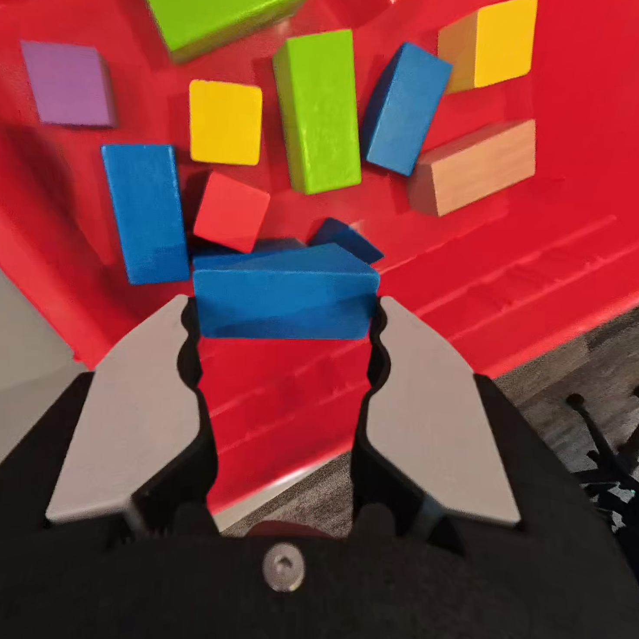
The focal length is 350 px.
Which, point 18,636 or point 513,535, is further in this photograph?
point 513,535

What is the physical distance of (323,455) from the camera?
15.2 centimetres

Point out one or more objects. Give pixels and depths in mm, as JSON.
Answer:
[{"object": "blue wedge block", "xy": [284, 298], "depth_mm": 126}, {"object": "red bin", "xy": [548, 251], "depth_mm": 208}]

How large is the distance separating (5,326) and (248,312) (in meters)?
0.157

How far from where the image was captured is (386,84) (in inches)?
6.98

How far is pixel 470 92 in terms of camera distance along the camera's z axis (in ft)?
0.683

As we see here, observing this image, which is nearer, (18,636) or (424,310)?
(18,636)

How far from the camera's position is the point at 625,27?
16.9cm

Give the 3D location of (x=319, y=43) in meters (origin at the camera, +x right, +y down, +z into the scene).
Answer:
(-0.001, -0.114, 0.148)

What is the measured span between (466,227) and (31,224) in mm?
242

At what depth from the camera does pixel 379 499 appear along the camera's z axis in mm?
73

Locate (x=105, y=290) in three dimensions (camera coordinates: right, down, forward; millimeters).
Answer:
(-111, -15, 170)

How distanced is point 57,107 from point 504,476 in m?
0.189

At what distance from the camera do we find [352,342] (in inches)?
7.68

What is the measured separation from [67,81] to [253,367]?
0.501 ft

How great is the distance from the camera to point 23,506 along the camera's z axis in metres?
0.054

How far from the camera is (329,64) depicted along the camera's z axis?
0.499ft
